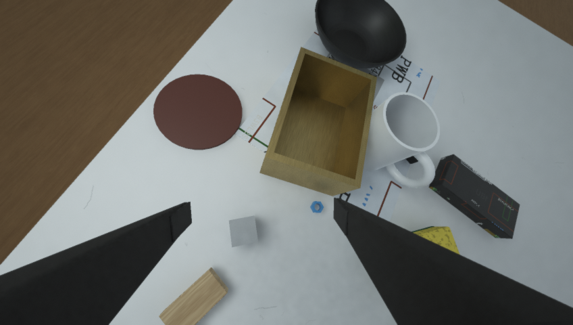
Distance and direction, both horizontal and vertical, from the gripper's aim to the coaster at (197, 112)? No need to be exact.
Needs 84 millimetres left and 79 millimetres up to point at the coaster.
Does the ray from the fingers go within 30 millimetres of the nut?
No.
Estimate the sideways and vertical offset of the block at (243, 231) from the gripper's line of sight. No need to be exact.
Jog 23 millimetres left and 39 millimetres down.
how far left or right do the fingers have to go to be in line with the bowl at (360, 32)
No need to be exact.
Close to 149 millimetres right.
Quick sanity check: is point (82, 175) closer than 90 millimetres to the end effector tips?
No.
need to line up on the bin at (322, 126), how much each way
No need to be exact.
Move 71 millimetres right and 64 millimetres up.
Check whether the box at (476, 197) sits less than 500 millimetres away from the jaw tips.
Yes.
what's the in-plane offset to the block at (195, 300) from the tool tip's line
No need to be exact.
Approximately 64 millimetres left and 95 millimetres down.
